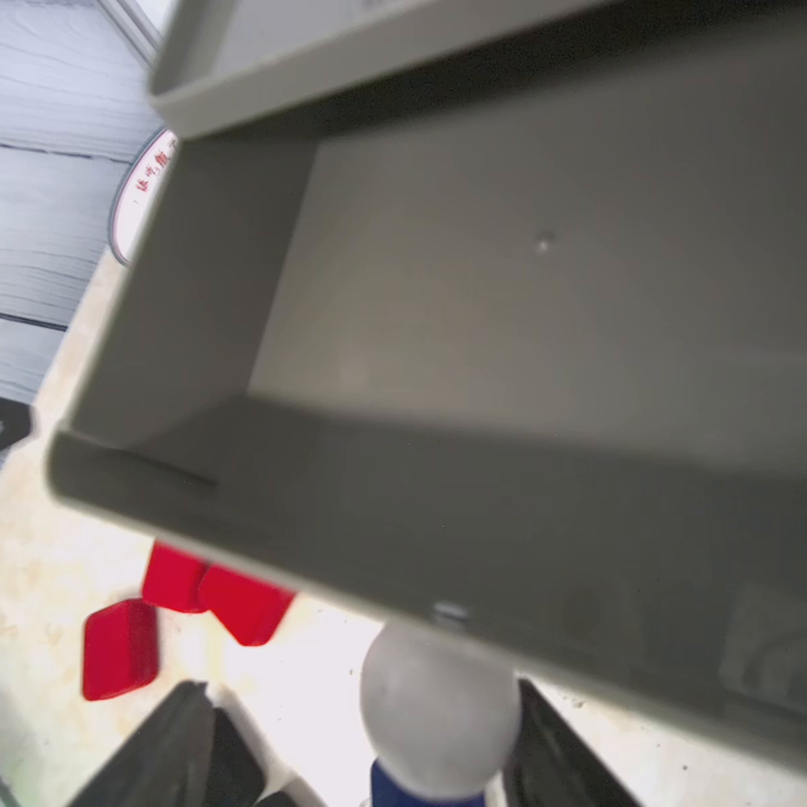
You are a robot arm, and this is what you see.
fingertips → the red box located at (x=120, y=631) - 31cm
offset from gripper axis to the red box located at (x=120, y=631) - left by 17cm, down by 18cm
